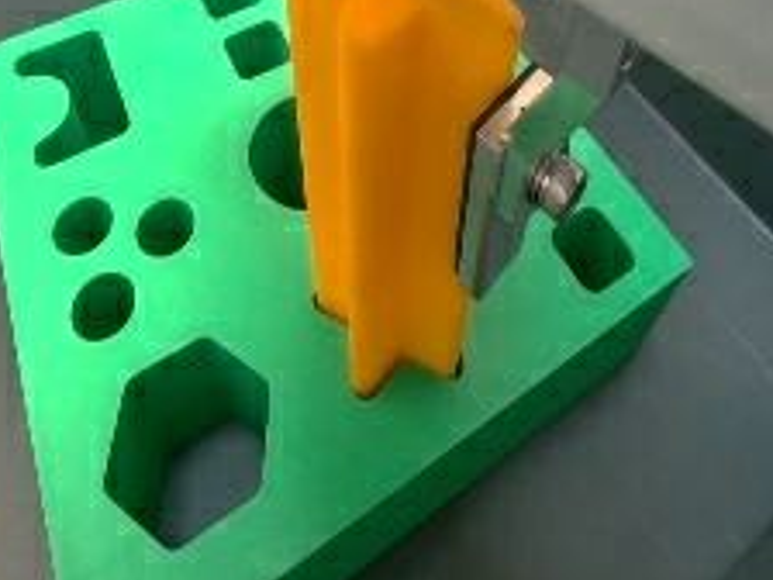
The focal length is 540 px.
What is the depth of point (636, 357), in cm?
24.0
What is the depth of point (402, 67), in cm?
11.1
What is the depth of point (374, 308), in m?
0.15
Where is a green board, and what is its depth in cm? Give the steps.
Position in the image: (143, 150)
Edges: (33, 31), (415, 522)
Size in the image = √((415 - 33)² + (522 - 31)²) = 622 px
True size ≈ 23.9 cm
Depth = focal length · true size / size in the image = 540 · 23.9 / 622 = 20.7 cm
